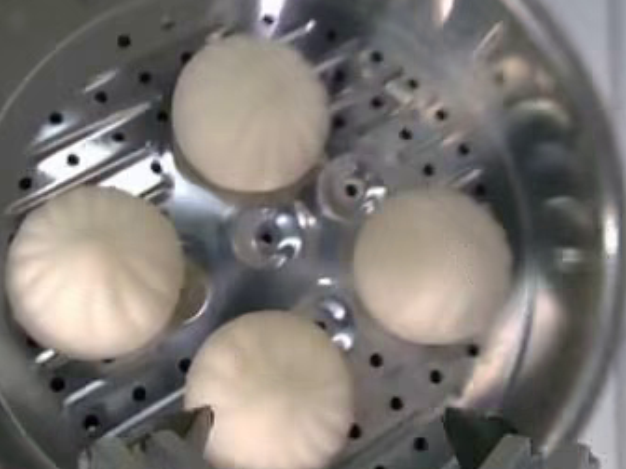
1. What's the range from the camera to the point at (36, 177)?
Roughly 29.7 cm from the viewpoint.
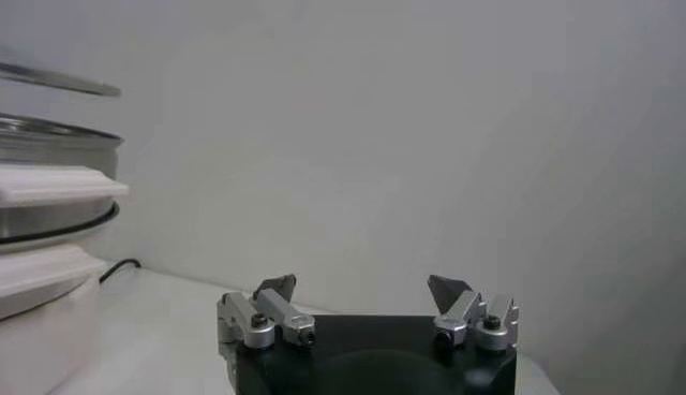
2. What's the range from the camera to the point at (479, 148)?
Roughly 49.7 cm from the viewpoint.
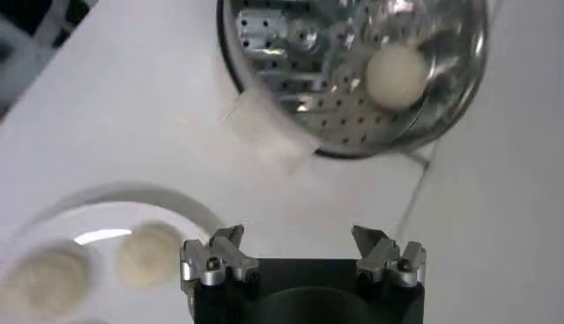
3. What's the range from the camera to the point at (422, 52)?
Roughly 37.7 cm from the viewpoint.
